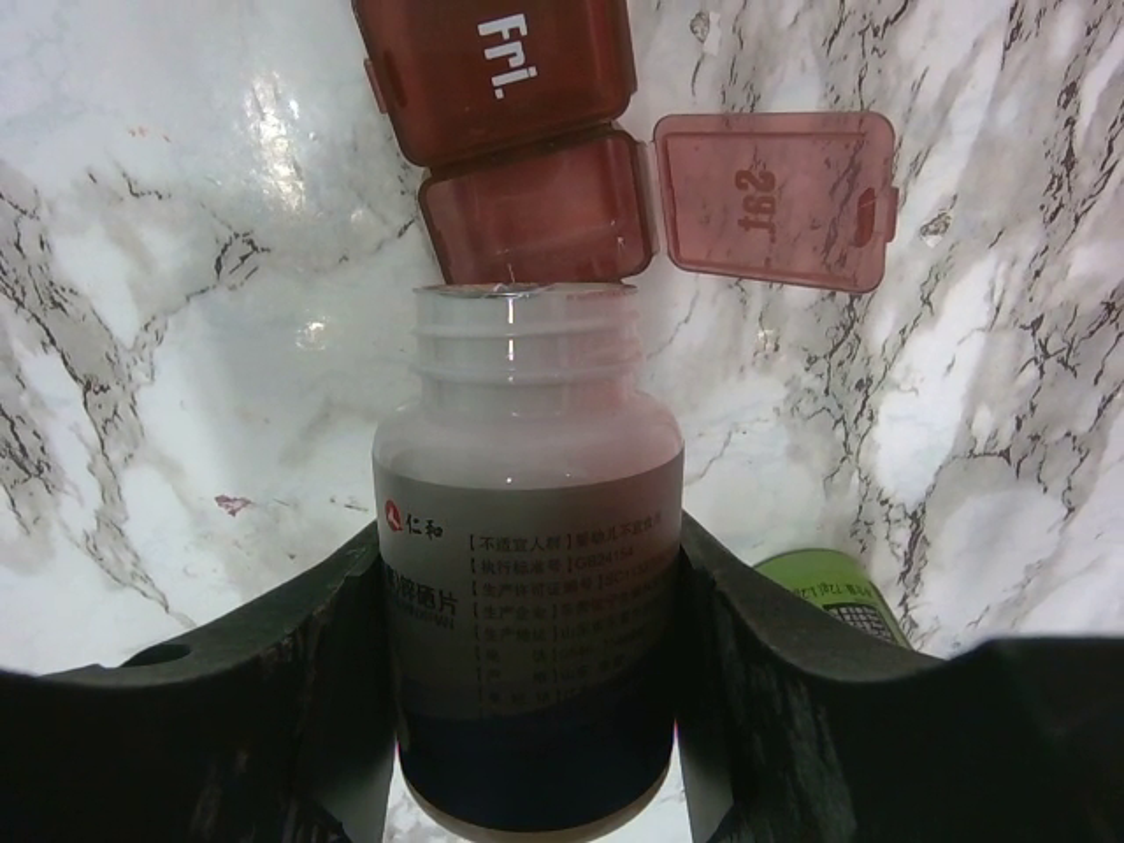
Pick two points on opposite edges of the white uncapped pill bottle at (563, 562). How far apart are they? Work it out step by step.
Physical size ≈ 4.6 cm
Edges: (383, 562), (677, 562)
Apparent size = 677 - 383 = 294 px
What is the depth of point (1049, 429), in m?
0.19
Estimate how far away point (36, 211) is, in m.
0.13
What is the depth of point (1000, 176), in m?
0.15
